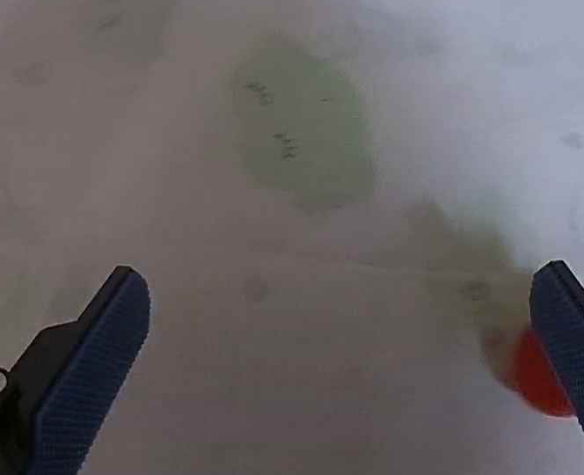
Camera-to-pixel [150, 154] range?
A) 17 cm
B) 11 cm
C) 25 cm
A
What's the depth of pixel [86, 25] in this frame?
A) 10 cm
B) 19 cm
B
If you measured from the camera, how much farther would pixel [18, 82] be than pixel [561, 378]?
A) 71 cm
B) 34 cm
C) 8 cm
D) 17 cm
C
